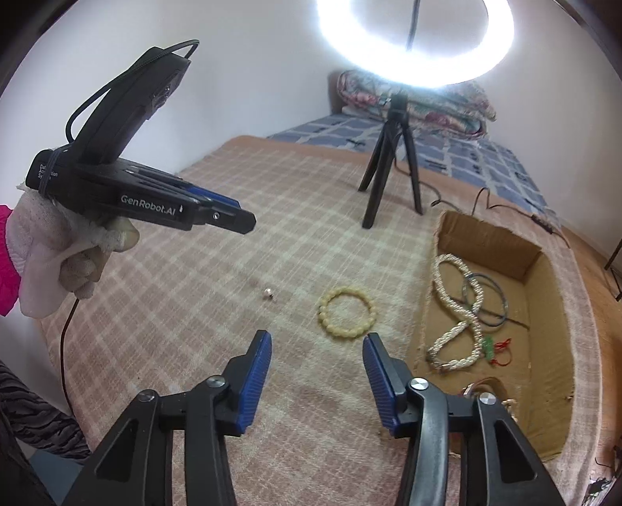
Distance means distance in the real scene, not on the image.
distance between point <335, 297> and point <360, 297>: 2.7 cm
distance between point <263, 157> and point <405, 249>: 41.6 cm
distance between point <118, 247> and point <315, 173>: 41.6 cm
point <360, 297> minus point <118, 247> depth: 13.6 cm
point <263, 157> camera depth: 55.7 cm
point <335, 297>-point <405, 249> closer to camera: point <335, 297>
